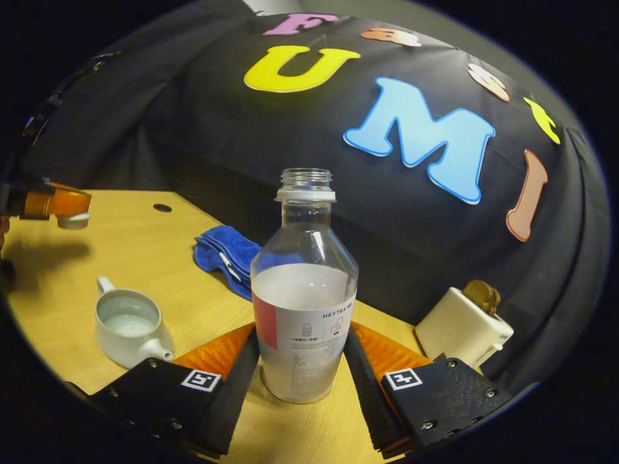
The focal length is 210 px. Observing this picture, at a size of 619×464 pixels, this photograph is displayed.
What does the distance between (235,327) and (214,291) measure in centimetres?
8.5

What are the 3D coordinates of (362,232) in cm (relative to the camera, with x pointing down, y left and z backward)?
(0.0, -12.1, -46.8)

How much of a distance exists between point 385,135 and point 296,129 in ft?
0.74

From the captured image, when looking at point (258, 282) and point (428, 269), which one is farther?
point (428, 269)

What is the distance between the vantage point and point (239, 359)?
3.31 inches

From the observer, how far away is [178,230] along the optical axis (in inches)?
17.56

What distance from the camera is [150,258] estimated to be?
290mm

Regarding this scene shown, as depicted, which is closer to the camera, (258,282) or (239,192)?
(258,282)

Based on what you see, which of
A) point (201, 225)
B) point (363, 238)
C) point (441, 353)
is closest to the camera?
point (441, 353)

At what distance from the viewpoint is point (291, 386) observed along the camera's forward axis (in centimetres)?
10.0

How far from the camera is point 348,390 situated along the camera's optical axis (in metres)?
0.19

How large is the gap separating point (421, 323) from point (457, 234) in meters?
0.25

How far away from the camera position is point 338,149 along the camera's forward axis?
0.46 meters

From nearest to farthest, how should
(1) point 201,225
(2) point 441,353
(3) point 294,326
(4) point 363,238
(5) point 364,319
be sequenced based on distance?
(3) point 294,326
(2) point 441,353
(5) point 364,319
(4) point 363,238
(1) point 201,225

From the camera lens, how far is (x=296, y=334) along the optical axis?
0.09 m

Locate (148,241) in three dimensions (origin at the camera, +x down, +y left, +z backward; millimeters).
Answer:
(19, 331, -336)

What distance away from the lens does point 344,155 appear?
1.516ft

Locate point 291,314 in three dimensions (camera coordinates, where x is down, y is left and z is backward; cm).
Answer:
(4.2, 0.8, -8.7)

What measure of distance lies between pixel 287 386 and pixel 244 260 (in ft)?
0.95

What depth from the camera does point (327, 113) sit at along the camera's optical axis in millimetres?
460

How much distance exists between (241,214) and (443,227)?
527 millimetres

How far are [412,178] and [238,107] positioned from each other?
0.56m

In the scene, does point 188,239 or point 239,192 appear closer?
point 188,239
